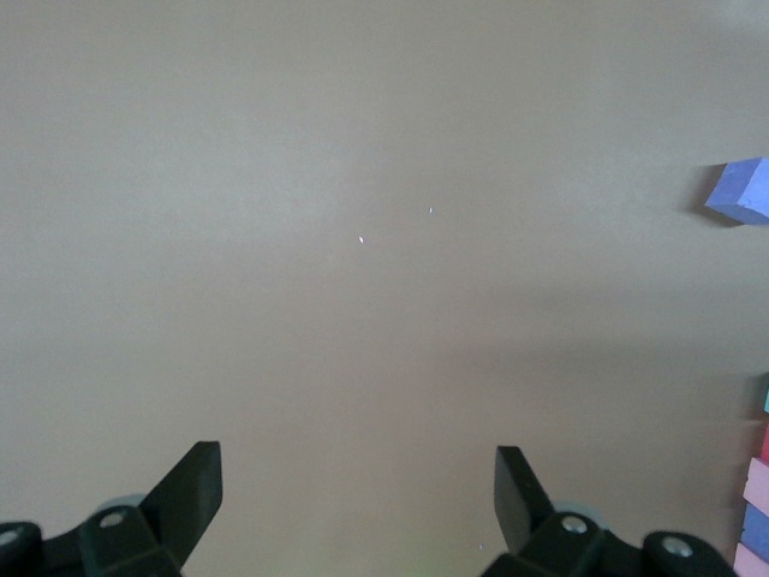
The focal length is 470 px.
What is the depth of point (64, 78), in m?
0.61
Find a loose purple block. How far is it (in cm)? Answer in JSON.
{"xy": [743, 190], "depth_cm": 54.6}
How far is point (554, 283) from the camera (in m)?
0.63
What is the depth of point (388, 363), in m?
0.65
